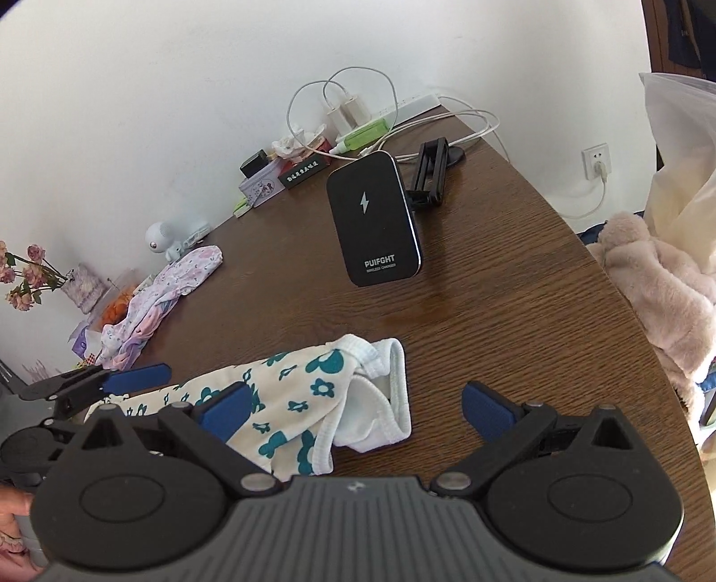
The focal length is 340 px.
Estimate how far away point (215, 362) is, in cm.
34.2
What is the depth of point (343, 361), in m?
0.163
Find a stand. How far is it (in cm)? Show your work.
Pixel: (376, 224)
Edges: (358, 159), (389, 282)
Apparent size = √((389 − 358)² + (282 − 159)²) = 127 px
True size ≈ 9.0 cm
Depth = focal length × true size / apparent size = 340 × 9.0 / 127 = 24.1 cm
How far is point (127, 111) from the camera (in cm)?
58.7
